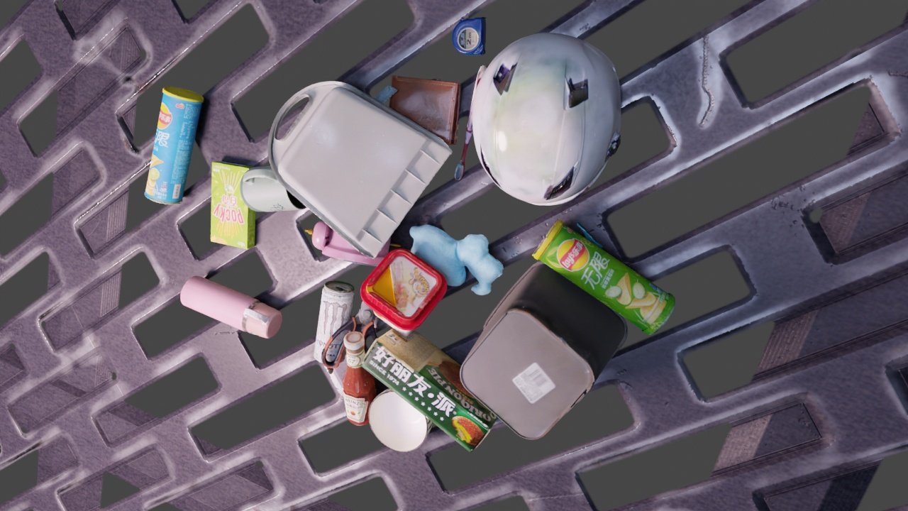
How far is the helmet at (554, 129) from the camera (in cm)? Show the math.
Edges: (544, 32), (544, 205)
Physical span ≈ 25.2 cm
Span in pixels = 205 − 32 = 173 px
Focal length ≈ 650 px
Distance from the camera = focal length × physical span ÷ span in pixels = 650 × 25.2 ÷ 173 = 94.7 cm
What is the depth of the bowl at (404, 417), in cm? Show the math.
Edges: (371, 403), (421, 444)
Physical span ≈ 11.8 cm
Span in pixels = √((421 − 371)² + (444 − 403)²) = 65 px
Distance from the camera = focal length × physical span ÷ span in pixels = 650 × 11.8 ÷ 65 = 118.0 cm
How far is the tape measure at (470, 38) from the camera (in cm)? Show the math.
Edges: (468, 18), (468, 55)
Physical span ≈ 5.8 cm
Span in pixels = 55 − 18 = 37 px
Distance from the camera = focal length × physical span ÷ span in pixels = 650 × 5.8 ÷ 37 = 101.9 cm
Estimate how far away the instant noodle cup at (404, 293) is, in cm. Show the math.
Edges: (426, 262), (380, 319)
Physical span ≈ 12.2 cm
Span in pixels = √((426 − 380)² + (319 − 262)²) = 73 px
Distance from the camera = focal length × physical span ÷ span in pixels = 650 × 12.2 ÷ 73 = 108.6 cm
